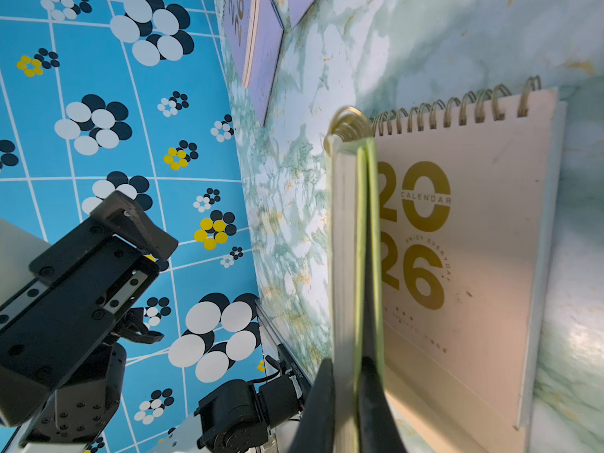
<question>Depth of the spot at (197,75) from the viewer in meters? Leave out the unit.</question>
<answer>0.642</answer>
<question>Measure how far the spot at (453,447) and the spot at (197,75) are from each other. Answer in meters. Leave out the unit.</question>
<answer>0.739</answer>
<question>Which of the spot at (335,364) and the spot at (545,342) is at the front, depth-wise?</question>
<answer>spot at (335,364)</answer>
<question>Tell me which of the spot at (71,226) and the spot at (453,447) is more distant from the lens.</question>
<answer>spot at (71,226)</answer>
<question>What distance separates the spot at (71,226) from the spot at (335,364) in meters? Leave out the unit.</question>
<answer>0.689</answer>
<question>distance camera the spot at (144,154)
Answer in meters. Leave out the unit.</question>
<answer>0.622</answer>
